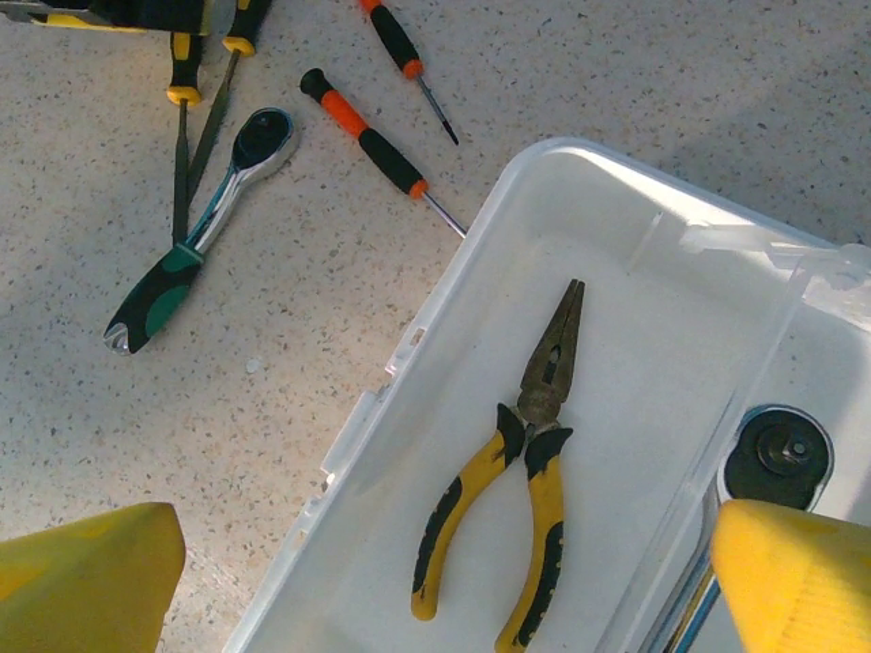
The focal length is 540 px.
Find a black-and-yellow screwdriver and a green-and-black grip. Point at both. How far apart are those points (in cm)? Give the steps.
Black-and-yellow screwdriver: pixel (240, 40), depth: about 30.4 cm
Green-and-black grip: pixel (146, 309), depth: about 26.7 cm
Offset in the image plane: about 16.0 cm
Depth offset = 30.4 - 26.7 = 3.7 cm
Straight-line distance = sqrt(offset in the image plane^2 + depth offset^2) = sqrt(16.0^2 + 3.7^2) = 16.4 cm
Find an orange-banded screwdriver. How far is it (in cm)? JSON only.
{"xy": [316, 87], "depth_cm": 28.6}
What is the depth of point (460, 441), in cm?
24.4
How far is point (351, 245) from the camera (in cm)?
27.7
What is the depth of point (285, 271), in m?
0.280
